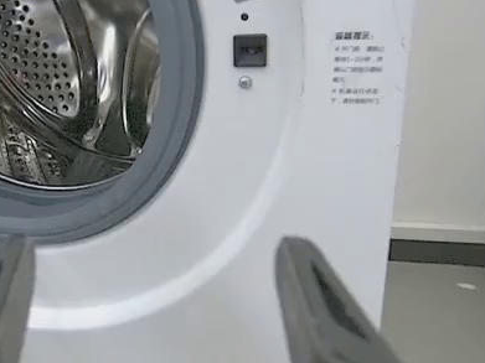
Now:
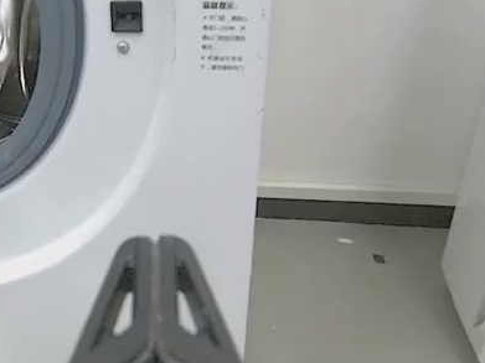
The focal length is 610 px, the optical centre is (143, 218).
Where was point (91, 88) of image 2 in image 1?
[209, 125]
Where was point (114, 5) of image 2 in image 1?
[237, 39]
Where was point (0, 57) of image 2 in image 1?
[103, 97]
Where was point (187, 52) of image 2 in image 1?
[317, 85]
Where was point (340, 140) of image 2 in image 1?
[458, 177]
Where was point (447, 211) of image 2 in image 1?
out of view
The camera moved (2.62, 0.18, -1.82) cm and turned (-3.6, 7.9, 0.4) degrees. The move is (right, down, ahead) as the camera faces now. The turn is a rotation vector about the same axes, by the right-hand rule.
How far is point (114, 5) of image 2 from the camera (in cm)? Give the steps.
In image 1: (237, 39)
Lens distortion: small
Corrected for the turn = (237, 39) rotated by (3.6, -7.9, -0.4) degrees = (152, -2)
Disparity in x = 152 - 114 = 38 px
Pixels from centre = 152 - 143 = 9 px
Depth = (focal length * move right - pixels from centre * move ahead) / disparity = (610 * 2.62 - 9 * (-1.82)) / 38 = (1598.2 - (-16.38)) / 38 = 1614.58 / 38 = 42.5 cm
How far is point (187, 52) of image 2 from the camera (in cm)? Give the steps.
In image 1: (317, 85)
Lens distortion: small
Corrected for the turn = (317, 85) rotated by (3.6, -7.9, -0.4) degrees = (230, 48)
Disparity in x = 230 - 187 = 43 px
Pixels from centre = 230 - 143 = 87 px
Depth = (focal length * move right - pixels from centre * move ahead) / disparity = (610 * 2.62 - 87 * (-1.82)) / 43 = (1598.2 - (-158.34)) / 43 = 1756.54 / 43 = 40.8 cm
